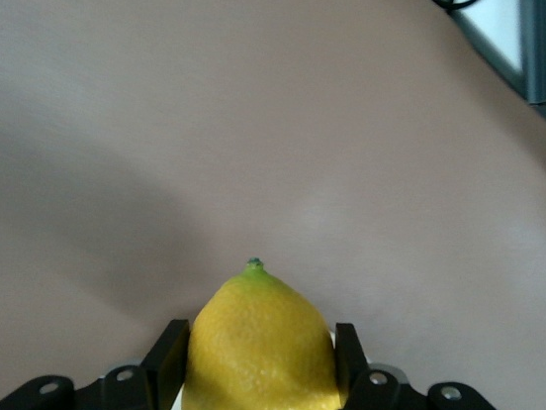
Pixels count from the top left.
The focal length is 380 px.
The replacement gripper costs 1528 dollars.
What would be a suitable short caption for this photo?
Lemon held between gripper fingers

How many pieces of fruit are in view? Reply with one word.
One

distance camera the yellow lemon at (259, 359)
12.4 cm

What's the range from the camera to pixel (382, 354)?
30.2 cm

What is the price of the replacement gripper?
1528 dollars

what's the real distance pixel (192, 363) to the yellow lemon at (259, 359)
2.8 cm

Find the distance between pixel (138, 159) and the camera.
25.8 cm

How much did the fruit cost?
The photo can't tell us that

